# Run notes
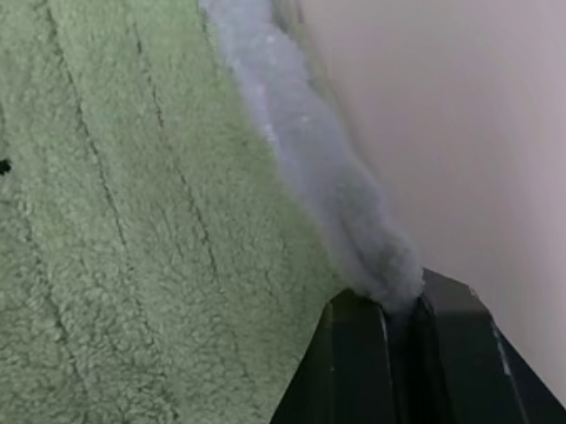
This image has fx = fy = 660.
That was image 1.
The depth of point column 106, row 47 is 10.9 centimetres.
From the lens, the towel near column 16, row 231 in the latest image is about 9.9 centimetres away.
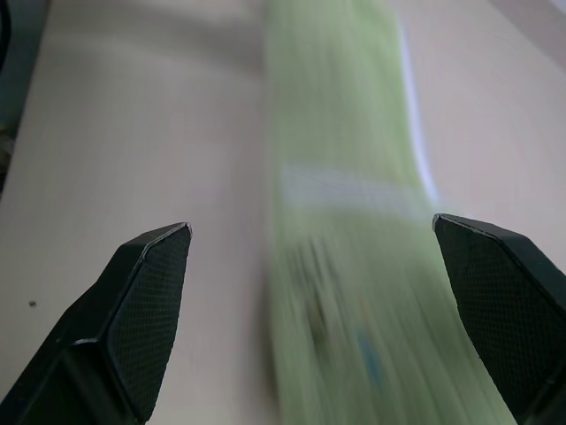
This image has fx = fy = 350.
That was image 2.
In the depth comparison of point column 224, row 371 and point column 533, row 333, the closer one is point column 533, row 333.
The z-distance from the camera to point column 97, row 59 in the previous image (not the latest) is 10.8 centimetres.
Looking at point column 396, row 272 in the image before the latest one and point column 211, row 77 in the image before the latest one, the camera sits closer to point column 396, row 272 in the image before the latest one.
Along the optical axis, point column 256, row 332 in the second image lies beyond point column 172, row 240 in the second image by 6.4 centimetres.
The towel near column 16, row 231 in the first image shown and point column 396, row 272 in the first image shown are 5.6 centimetres apart.
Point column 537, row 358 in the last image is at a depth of 6.1 centimetres.
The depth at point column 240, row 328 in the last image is 15.2 centimetres.
